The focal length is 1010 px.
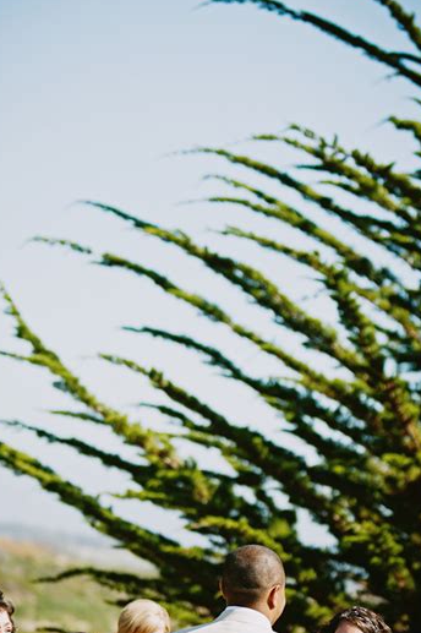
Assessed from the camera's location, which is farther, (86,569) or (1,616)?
(86,569)

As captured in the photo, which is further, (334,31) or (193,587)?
(334,31)

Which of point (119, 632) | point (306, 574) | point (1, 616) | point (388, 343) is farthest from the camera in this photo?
point (388, 343)

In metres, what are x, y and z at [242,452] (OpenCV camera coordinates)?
(0.28, 1.18, 8.75)

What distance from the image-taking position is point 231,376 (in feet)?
29.8

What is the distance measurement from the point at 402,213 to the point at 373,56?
1.83 m

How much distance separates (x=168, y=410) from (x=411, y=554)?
2.47 m

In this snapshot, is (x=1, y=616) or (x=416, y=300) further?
(x=416, y=300)

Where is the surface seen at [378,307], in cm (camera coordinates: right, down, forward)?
(159, -8, 956)

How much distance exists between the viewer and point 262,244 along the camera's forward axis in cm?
965

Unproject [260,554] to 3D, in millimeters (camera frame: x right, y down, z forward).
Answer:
(175, 839, 3540)

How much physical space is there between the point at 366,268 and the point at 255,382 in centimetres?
181

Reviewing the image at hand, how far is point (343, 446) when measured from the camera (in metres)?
8.92

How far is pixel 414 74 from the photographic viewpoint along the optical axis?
9980 millimetres

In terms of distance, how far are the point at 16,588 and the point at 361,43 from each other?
31049mm

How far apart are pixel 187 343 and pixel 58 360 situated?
1195 mm

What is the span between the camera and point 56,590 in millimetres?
38961

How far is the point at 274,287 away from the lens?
925 centimetres

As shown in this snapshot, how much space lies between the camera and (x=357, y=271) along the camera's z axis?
9.92 metres

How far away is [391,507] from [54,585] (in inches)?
1285

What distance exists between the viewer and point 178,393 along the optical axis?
9.03 metres

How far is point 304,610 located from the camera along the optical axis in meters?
8.30

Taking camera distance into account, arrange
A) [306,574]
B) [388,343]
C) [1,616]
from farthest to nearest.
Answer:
[388,343] → [306,574] → [1,616]
